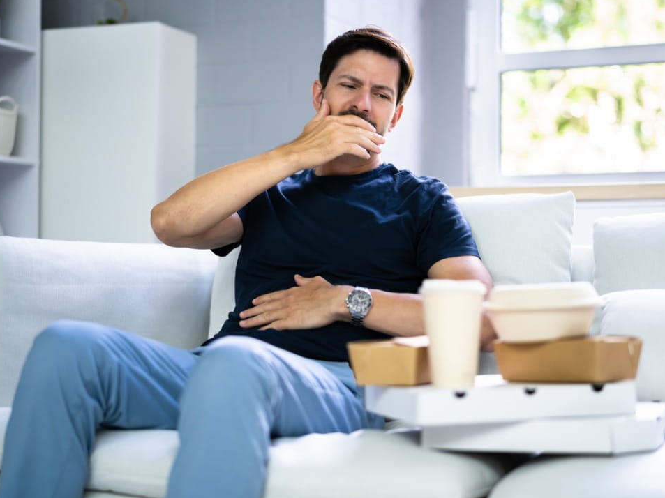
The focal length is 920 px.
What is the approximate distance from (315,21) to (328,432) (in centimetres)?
178

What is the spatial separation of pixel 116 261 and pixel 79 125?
4.48 feet

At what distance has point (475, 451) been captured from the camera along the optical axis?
1324mm

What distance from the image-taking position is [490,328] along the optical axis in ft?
5.44

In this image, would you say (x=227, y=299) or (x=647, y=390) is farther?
(x=227, y=299)

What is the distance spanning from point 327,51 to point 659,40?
1.65 metres

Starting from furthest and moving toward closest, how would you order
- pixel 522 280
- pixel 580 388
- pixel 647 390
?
pixel 522 280
pixel 647 390
pixel 580 388

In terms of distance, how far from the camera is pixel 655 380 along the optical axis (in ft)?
5.20

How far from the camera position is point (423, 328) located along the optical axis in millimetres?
1696

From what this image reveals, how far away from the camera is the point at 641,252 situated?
6.23ft

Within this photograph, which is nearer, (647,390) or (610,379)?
(610,379)

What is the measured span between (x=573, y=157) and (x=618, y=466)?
225 centimetres

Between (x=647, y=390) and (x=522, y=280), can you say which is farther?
(x=522, y=280)

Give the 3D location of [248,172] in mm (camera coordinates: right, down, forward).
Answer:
(-168, -152, 1840)

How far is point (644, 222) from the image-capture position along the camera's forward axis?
6.36 ft

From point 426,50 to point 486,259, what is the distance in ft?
5.58

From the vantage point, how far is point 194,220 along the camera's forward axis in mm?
1862

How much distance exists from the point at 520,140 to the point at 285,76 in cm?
95

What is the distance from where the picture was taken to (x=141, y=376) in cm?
146

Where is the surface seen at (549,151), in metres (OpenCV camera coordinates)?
(0.79, -0.35, 3.35)

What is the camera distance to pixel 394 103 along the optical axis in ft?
6.76

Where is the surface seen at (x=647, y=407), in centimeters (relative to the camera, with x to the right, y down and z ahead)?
(48, 24, 140)

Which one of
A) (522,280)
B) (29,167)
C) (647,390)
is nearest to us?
(647,390)
